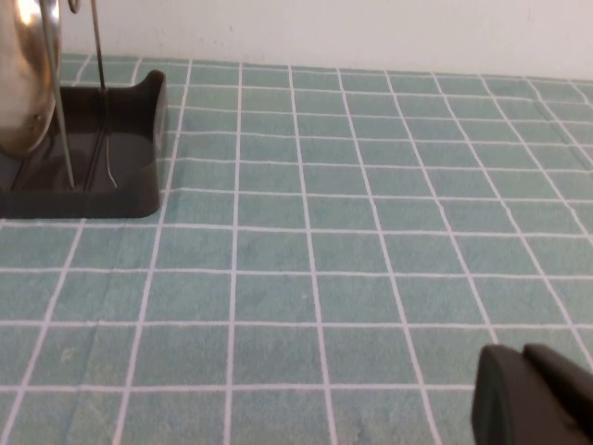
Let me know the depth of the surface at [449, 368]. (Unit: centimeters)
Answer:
roughly 29.4 cm
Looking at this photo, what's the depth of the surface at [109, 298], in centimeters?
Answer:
roughly 31.2 cm
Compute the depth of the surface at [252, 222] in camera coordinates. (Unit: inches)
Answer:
roughly 14.6 in
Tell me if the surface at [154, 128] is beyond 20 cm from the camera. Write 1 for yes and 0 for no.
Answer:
1
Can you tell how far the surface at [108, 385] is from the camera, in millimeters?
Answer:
roughly 271 mm
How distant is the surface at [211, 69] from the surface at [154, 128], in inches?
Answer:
roughly 7.1 in
